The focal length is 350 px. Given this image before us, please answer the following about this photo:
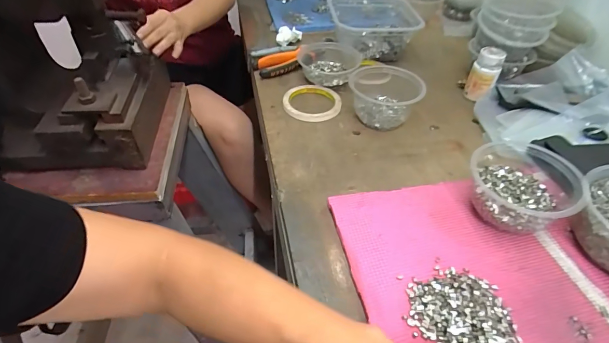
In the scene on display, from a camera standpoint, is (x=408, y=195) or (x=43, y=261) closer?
(x=43, y=261)

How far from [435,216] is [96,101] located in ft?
1.546

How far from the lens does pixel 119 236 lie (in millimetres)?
278

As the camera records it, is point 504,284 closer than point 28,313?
No

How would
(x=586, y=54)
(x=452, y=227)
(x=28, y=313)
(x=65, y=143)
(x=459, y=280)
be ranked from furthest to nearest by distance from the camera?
1. (x=586, y=54)
2. (x=65, y=143)
3. (x=452, y=227)
4. (x=459, y=280)
5. (x=28, y=313)

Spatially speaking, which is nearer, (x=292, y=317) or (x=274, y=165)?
(x=292, y=317)

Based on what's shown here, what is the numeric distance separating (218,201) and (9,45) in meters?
0.531

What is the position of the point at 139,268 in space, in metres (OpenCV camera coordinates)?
(-0.128, 0.075, 0.272)

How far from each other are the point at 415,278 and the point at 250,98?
71.2 cm

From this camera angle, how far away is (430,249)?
0.387m

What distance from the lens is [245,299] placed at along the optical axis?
278mm

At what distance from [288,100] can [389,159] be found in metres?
0.201

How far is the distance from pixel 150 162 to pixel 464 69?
2.054ft

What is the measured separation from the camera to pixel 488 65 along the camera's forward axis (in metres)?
0.580

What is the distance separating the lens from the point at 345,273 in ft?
1.247

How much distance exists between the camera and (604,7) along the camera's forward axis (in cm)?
70.2

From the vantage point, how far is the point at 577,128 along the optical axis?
0.550 m

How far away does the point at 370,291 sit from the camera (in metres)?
0.356

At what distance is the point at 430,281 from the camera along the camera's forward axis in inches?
14.01

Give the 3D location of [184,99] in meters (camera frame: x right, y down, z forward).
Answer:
(-0.237, -0.142, 0.694)

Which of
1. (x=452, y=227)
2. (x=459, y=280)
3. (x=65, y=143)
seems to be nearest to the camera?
(x=459, y=280)

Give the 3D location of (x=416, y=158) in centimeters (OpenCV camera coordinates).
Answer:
(16.1, -1.8, 50.9)

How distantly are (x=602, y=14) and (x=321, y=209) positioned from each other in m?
0.721
